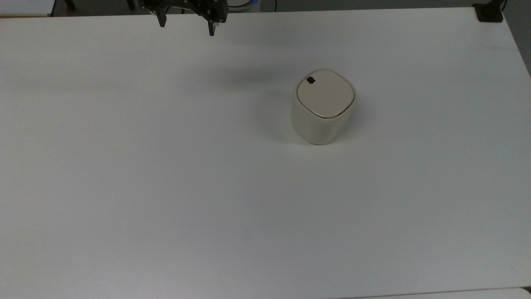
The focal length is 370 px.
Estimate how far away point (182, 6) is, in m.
0.625
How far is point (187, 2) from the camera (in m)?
0.599
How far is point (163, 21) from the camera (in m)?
0.679
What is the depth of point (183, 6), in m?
0.622
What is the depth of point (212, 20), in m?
0.642
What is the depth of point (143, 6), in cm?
63.8
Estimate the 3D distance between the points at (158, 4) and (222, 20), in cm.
10.8
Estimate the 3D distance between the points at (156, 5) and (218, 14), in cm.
10.7
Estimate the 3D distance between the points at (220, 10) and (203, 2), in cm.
4.2
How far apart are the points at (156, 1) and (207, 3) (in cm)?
9.2
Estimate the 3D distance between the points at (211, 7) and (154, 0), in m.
0.101
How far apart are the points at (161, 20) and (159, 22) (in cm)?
0.6
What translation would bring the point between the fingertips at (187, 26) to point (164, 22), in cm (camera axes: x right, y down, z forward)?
-4.3, -0.7, -0.3
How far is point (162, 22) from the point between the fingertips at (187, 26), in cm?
4.5
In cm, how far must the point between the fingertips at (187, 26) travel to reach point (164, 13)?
4.6
